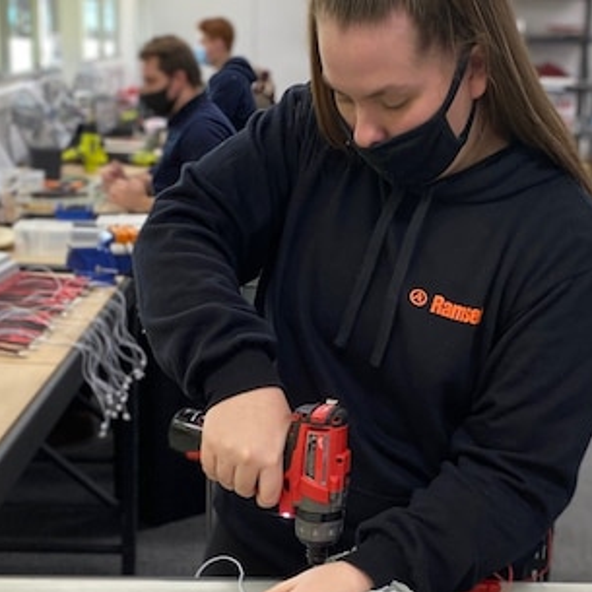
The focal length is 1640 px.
Is the red cordless drill seen at column 301, row 470 nearer than 1.3 meters to the camera or not?
=> no
From this vantage point, how far off is the black face mask seen at column 422, row 144? Reply in plain English.
=> In camera coordinates, the black face mask seen at column 422, row 144 has a depth of 1.86 meters.
How far away from the viewer does pixel column 400, row 222 sit? Reply in plain English.
=> Pixel column 400, row 222 appears at a camera distance of 1.97 meters.
Give me the depth of pixel column 573, row 282. Reply in plain English.
=> Pixel column 573, row 282 appears at a camera distance of 1.82 meters.
